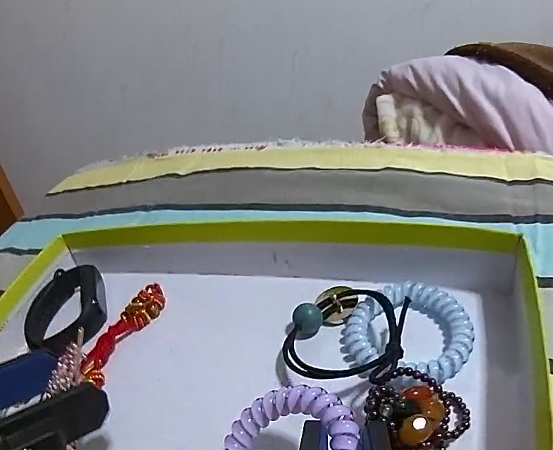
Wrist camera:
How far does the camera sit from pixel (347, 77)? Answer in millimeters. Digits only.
1230
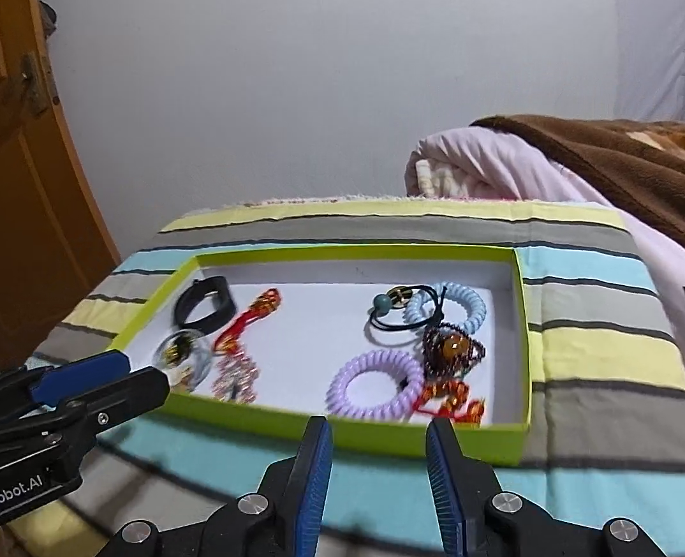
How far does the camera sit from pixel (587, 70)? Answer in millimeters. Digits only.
1237
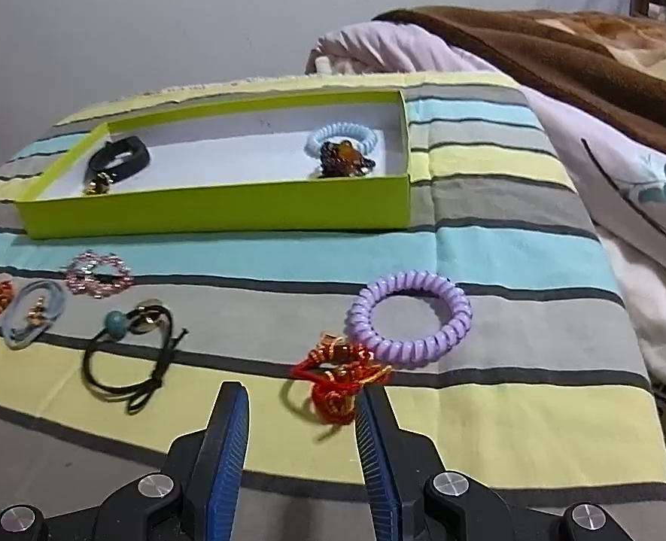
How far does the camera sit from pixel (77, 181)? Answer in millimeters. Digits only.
351
